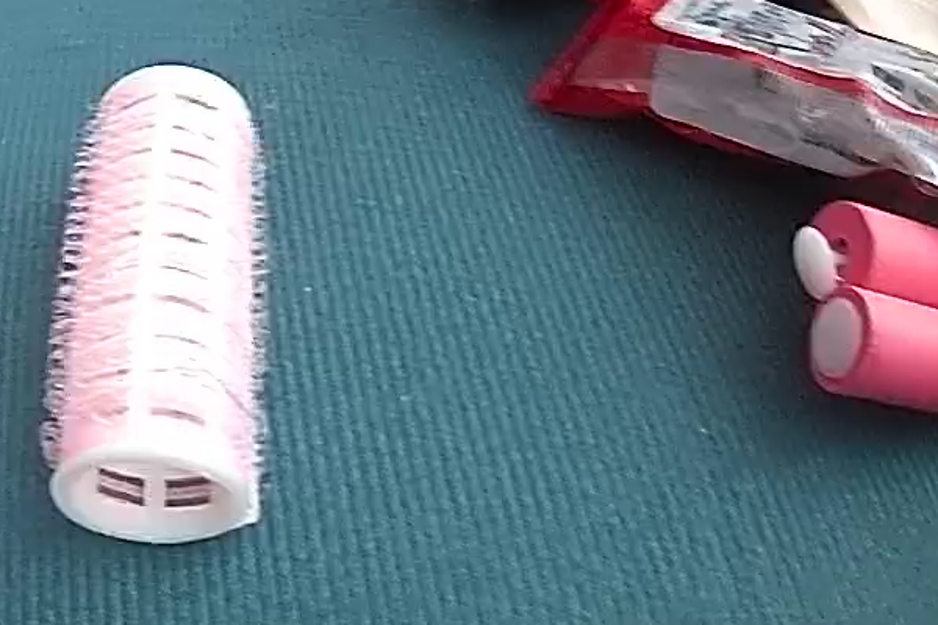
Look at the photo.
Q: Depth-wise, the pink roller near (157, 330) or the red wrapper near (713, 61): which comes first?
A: pink roller
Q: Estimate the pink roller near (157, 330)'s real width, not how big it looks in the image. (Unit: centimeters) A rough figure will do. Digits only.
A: 3
